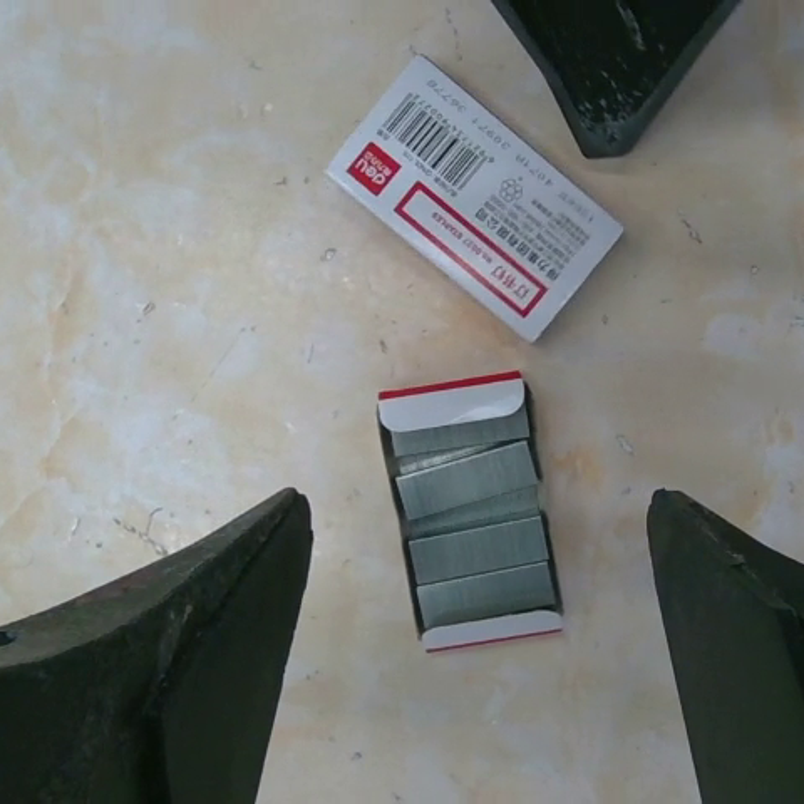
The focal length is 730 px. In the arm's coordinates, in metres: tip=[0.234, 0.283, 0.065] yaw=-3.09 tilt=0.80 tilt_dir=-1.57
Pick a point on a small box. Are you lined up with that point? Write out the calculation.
Small box: at (451, 180)
Spot straight below the gripper: (477, 473)
Gap right in the image ≈ -0.007 m
Gap up in the image ≈ 0.075 m
Image right, in the arm's axes = (cos(yaw), sin(yaw)) = (cos(-3.09), sin(-3.09)) = (-0.999, -0.052)
Image up, in the arm's axes = (-sin(yaw), cos(yaw)) = (0.052, -0.999)
Move = gap right · image right + gap up · image up = -0.007 · (-0.999, -0.052) + 0.075 · (0.052, -0.999) = (0.011, -0.075) m
New position = tip + move = (0.234, 0.283) + (0.011, -0.075) = (0.245, 0.208) m
Distance to move = √(0.011² + (-0.075)²) = 0.076 m
Lined up (within 0.02 m)? 0.076 ≥ 0.02, so no
